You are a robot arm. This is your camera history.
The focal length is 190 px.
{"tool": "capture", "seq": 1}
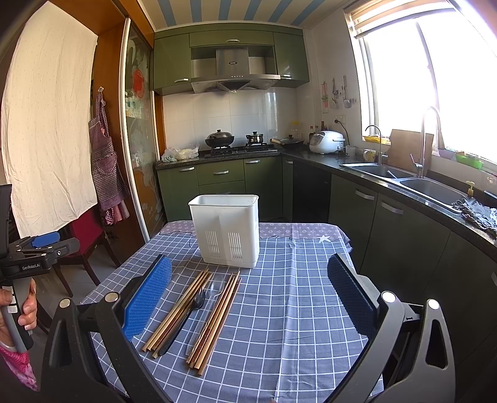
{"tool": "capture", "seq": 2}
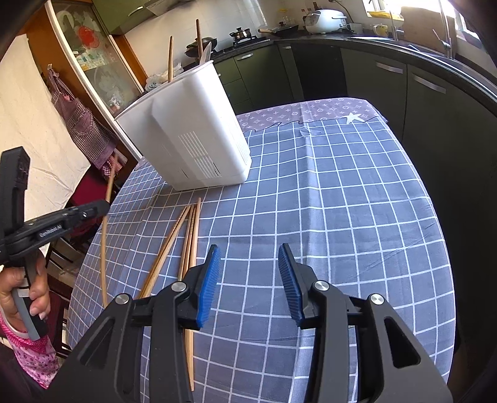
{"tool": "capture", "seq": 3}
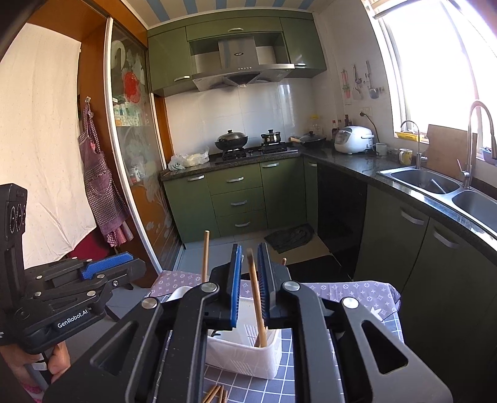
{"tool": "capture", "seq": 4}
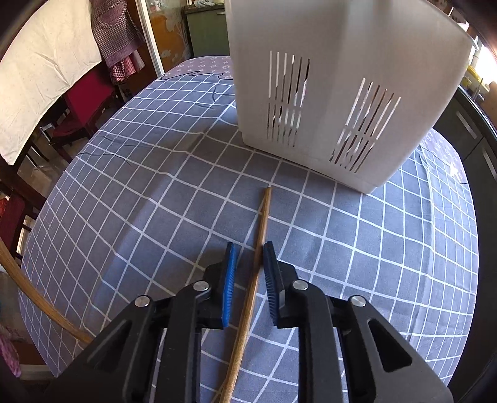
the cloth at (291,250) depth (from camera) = 0.13 metres.
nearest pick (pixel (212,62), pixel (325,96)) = Pixel (325,96).
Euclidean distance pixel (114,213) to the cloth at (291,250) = 0.16 metres.
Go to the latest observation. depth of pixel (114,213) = 0.15 metres.
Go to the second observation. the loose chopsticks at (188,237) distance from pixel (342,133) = 0.27 metres.
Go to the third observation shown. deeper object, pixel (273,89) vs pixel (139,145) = Pixel (273,89).
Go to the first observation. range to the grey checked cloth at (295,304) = 0.31 metres.
